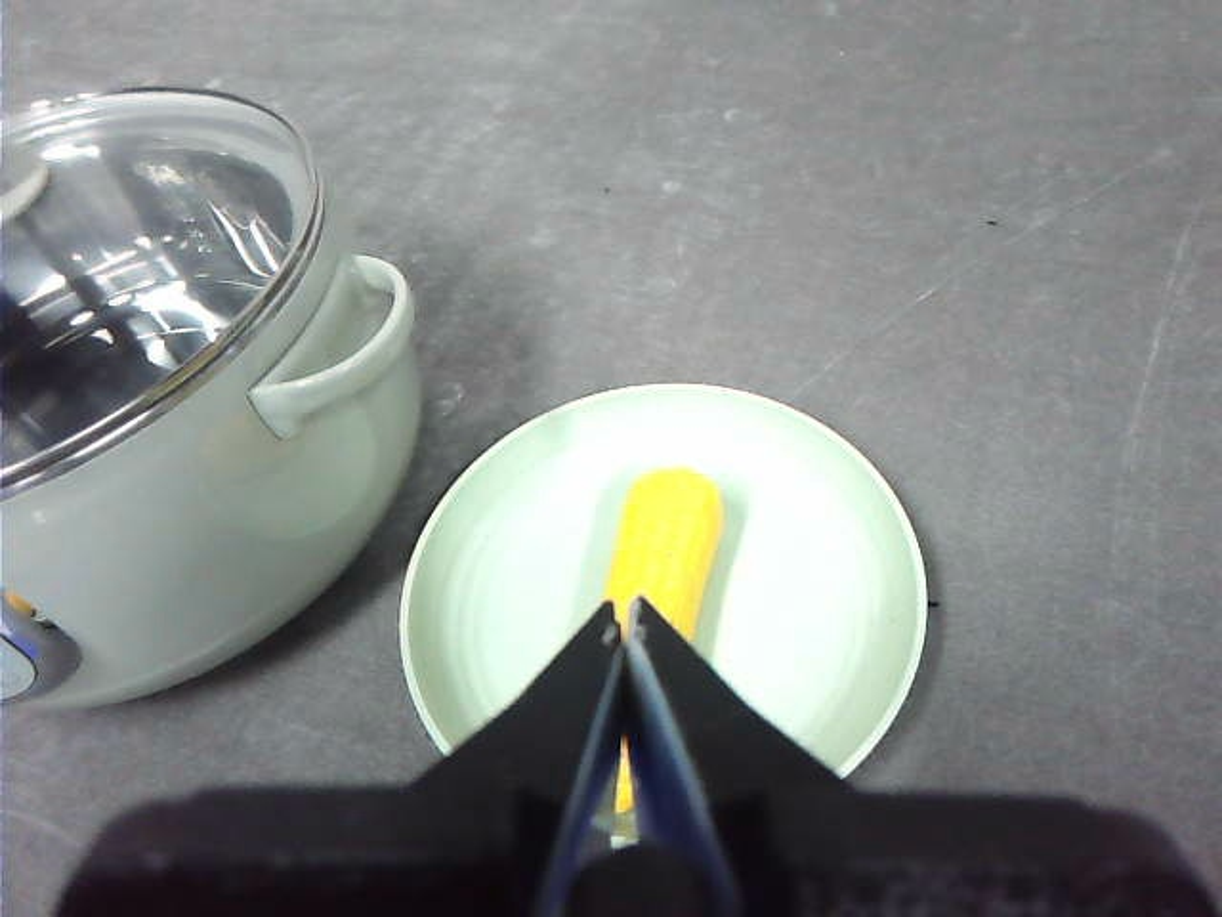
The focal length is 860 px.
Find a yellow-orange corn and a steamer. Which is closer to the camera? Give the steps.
Yellow-orange corn: at (671, 539), depth ≈ 32.6 cm
Steamer: at (212, 516), depth ≈ 29.0 cm
Comparison: 29.0 < 32.6
Closer to the camera: steamer
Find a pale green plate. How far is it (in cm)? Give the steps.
Position in the image: (821, 572)
Edge pixels: (410, 560), (927, 588)
Span in the image = √((927 − 410)² + (588 − 560)²) = 518 px
True span ≈ 20.0 cm
Depth = focal length × true span ÷ span in the image = 860 × 20.0 ÷ 518 = 33.2 cm
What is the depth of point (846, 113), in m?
0.562
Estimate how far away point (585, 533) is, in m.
0.376
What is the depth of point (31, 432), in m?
0.392
